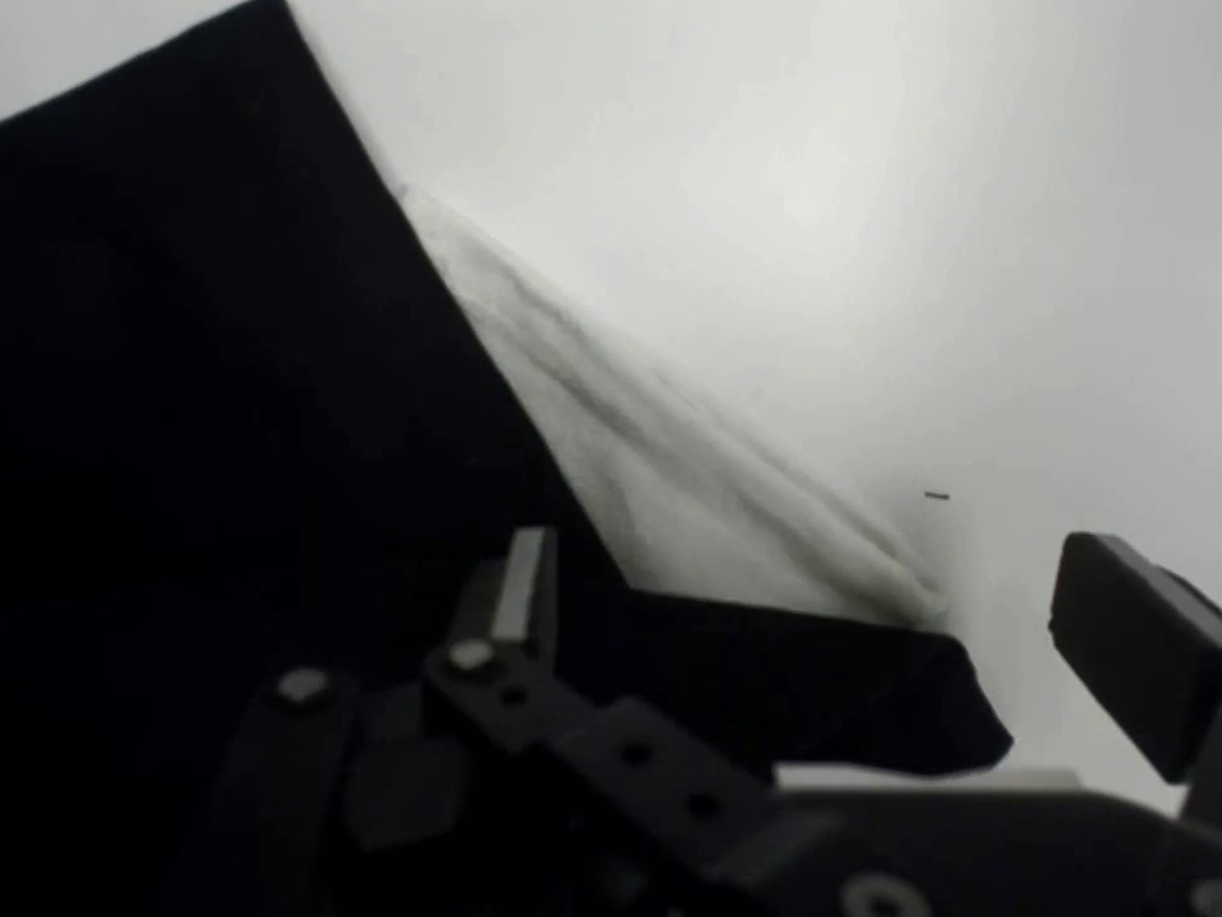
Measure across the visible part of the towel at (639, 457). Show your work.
Actual span ≈ 3.7 cm
Edges: (592, 523), (691, 386)
Span in the image = sqrt((691 - 592)^2 + (523 - 386)^2) = 169 px
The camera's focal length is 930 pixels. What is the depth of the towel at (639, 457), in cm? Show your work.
Distance = focal length * actual span / span in the image = 930 * 3.7 / 169 = 20.4 cm
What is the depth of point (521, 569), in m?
0.140
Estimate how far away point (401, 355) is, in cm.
20.4
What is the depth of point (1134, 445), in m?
0.189
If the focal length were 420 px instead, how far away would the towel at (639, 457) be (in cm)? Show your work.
Distance = focal length * actual span / span in the image = 420 * 3.7 / 169 = 9.2 cm
